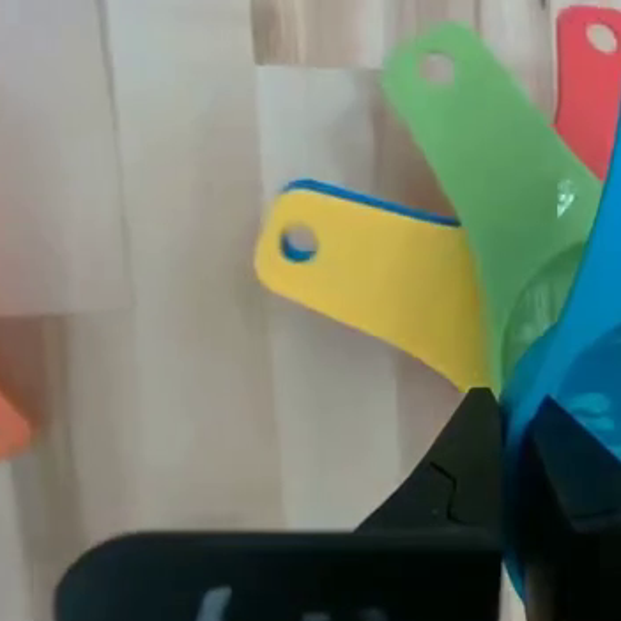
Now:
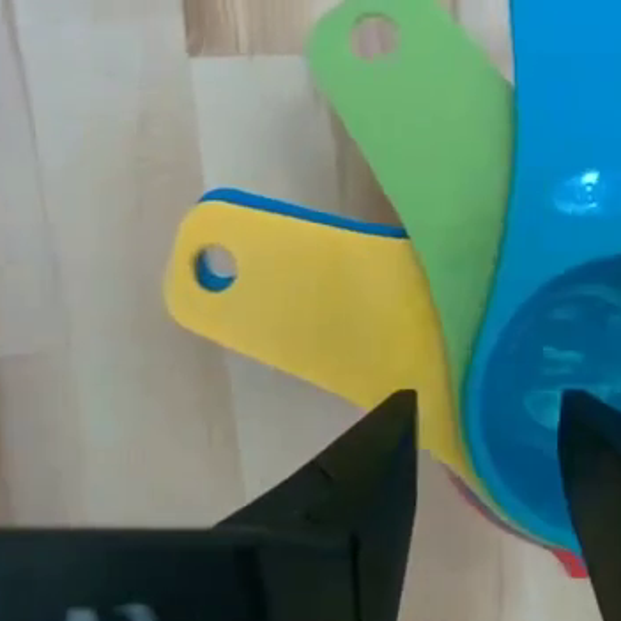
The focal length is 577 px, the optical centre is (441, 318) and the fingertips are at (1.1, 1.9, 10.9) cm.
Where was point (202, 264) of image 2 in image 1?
[286, 238]
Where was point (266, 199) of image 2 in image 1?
[348, 191]
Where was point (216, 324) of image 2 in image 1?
[300, 289]
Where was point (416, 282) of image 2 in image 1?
[467, 266]
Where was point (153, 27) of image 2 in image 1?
[225, 33]
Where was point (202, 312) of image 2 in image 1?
[287, 278]
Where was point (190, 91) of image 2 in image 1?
[254, 94]
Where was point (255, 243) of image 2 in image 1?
[337, 225]
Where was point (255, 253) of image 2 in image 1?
[336, 234]
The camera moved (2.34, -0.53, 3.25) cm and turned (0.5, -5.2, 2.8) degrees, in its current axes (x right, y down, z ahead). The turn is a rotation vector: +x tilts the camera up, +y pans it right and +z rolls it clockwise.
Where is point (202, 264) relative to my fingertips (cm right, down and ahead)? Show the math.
Match in image 1: (286, 238)
Lens distortion: small
With the camera's turn undone = (286, 238) rotated by (-0.5, 5.2, -2.8) degrees = (338, 251)
Shift in x = 338 - 202 = 136 px
Pixels from centre = 338 - 441 = -103 px
Depth = (focal length · move right - pixels from centre · move ahead) / shift = (577 · 2.34 - (-103) · 3.25) / 136 = (1350.18 - (-334.75)) / 136 = 1684.93 / 136 = 12.4 cm
Right of the camera = (x - centre x) · depth / focal length = (202 - 441) · 12.4 / 577 = -5.1 cm
Down from the camera = (y - centre y) · depth / focal length = (264 - 318) · 12.4 / 577 = -1.2 cm
From the fingertips = (right, down, depth) - fingertips = (-5.1, -1.2, 12.4) - (1.1, 1.9, 10.9) = (-6.2, -3.1, 1.5) cm
If I closed now, would that point be between the fingertips? no
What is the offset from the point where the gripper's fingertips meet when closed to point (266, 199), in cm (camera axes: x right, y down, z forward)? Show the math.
Match in image 1: (348, 191)
Lens distortion: small
With the camera's turn undone = (348, 191) rotated by (-0.5, 5.2, -2.8) degrees = (395, 201)
Shift in x = 395 - 266 = 129 px
Pixels from centre = 395 - 441 = -46 px
Depth = (focal length · move right - pixels from centre · move ahead) / shift = (577 · 2.34 - (-46) · 3.25) / 129 = (1350.18 - (-149.5)) / 129 = 1499.68 / 129 = 11.6 cm
Right of the camera = (x - centre x) · depth / focal length = (266 - 441) · 11.6 / 577 = -3.5 cm
Down from the camera = (y - centre y) · depth / focal length = (199 - 318) · 11.6 / 577 = -2.4 cm
From the fingertips = (right, down, depth) - fingertips = (-3.5, -2.4, 11.6) - (1.1, 1.9, 10.9) = (-4.6, -4.3, 0.7) cm
If I closed now, would that point be between the fingertips? no
